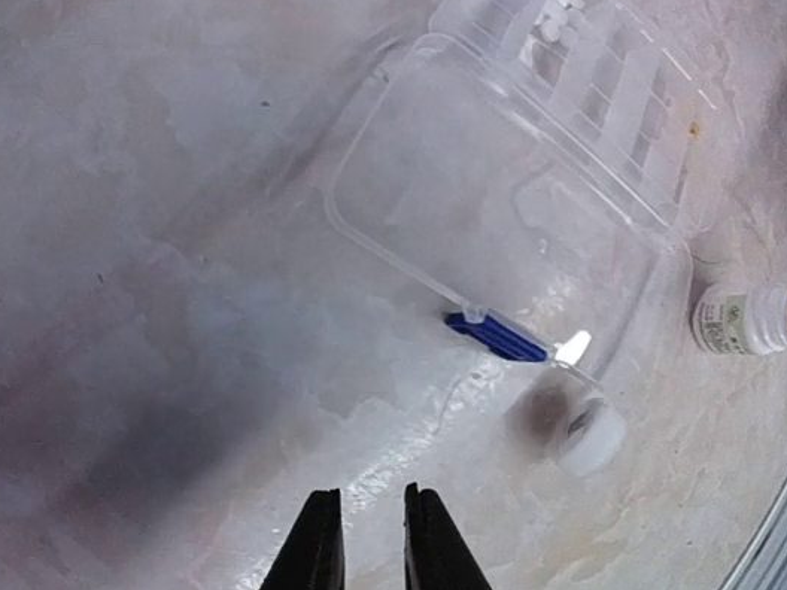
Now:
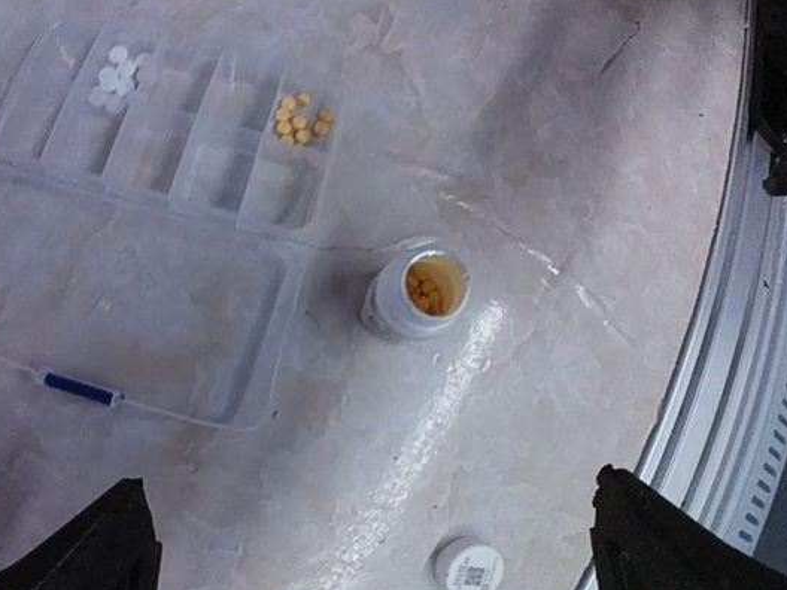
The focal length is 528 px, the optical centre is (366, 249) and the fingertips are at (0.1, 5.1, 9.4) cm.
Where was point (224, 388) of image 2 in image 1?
[594, 358]
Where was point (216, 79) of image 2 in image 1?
[631, 54]
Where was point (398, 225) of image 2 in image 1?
[720, 247]
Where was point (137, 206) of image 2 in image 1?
[561, 148]
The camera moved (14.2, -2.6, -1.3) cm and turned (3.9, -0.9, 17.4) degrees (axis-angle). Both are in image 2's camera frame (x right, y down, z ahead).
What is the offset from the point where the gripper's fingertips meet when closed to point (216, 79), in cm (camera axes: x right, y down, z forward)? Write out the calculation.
In image 1: (631, 54)
Lens distortion: too large to triangulate
Depth by eye ≈ 20.3 cm
Right of the camera ≈ -6.2 cm
Down from the camera ≈ -7.0 cm
Offset = (right, down, depth) - fingertips = (-6.2, -7.0, 20.3) - (0.1, 5.1, 9.4) = (-6.3, -12.1, 10.9) cm
Between the fingers? no
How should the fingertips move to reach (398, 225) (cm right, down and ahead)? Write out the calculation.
In image 1: (720, 247)
Lens distortion: too large to triangulate
Depth by eye ≈ 20.9 cm
Right of the camera = (x - centre x) · depth / focal length = (398 - 366) · 20.9 / 528 = 1.3 cm
Down from the camera = (y - centre y) · depth / focal length = (225 - 249) · 20.9 / 528 = -0.9 cm
Offset = (right, down, depth) - fingertips = (1.3, -0.9, 20.9) - (0.1, 5.1, 9.4) = (1.2, -6.0, 11.5) cm
Between the fingers? no
